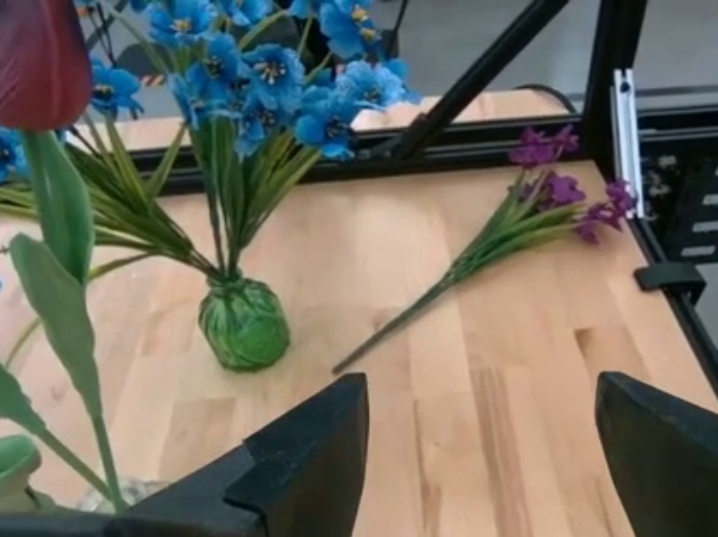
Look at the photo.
Query: If a grasp were aimed at the exact centre of this view, on which side of the green vase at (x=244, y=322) would the gripper close, right or left?
Result: Right.
Query: Is the green vase closer to the image's left edge than to its right edge?
Result: Yes.
